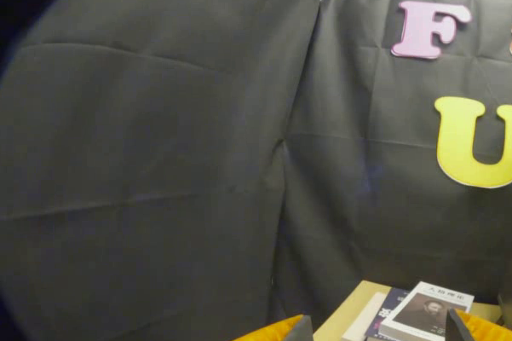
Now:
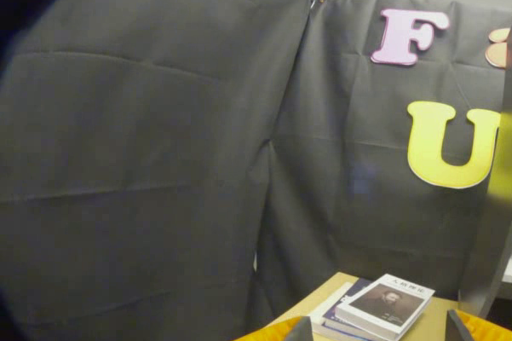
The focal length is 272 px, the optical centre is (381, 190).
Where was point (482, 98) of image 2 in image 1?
[510, 94]
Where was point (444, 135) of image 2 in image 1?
[474, 132]
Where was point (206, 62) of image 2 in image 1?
[213, 54]
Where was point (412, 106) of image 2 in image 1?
[439, 102]
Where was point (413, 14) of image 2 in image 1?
[433, 7]
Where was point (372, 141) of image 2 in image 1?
[397, 139]
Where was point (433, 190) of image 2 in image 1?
[465, 190]
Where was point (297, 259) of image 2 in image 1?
[318, 269]
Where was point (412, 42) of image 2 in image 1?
[434, 35]
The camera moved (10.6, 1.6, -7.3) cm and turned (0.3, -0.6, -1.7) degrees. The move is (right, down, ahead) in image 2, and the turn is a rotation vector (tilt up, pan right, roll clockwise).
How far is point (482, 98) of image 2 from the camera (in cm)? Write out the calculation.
In image 1: (510, 94)
Lens distortion: too large to triangulate
Depth ≈ 91.9 cm
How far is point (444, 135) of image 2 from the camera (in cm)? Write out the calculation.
In image 1: (474, 132)
Lens distortion: too large to triangulate
Depth ≈ 95.5 cm
